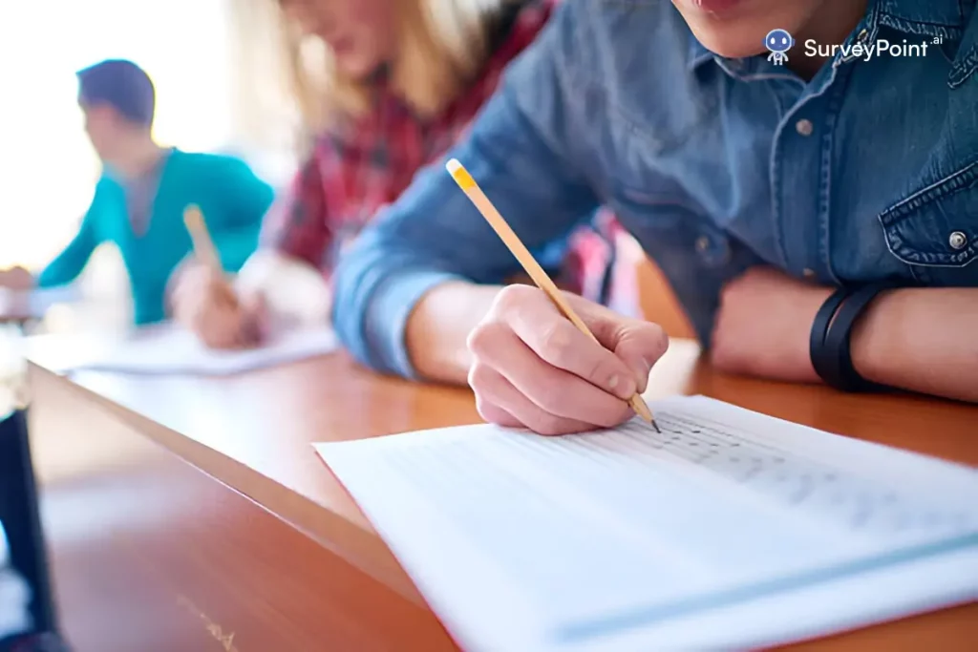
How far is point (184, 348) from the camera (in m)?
0.743
